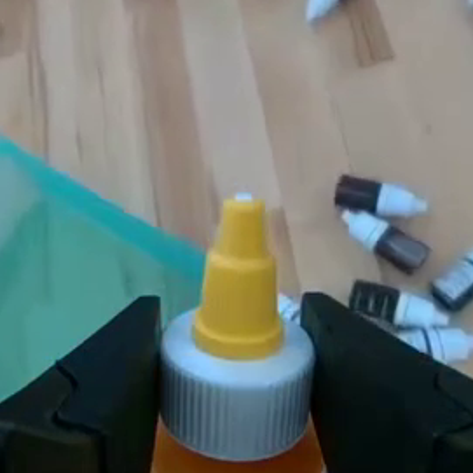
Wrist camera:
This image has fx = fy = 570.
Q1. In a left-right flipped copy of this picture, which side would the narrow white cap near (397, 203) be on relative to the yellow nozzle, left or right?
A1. left

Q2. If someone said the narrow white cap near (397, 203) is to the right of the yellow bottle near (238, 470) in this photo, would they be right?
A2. yes

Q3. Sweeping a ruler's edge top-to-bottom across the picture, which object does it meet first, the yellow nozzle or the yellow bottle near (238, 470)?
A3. the yellow nozzle

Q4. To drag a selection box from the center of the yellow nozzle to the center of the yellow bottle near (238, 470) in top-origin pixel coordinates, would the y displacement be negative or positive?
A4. positive

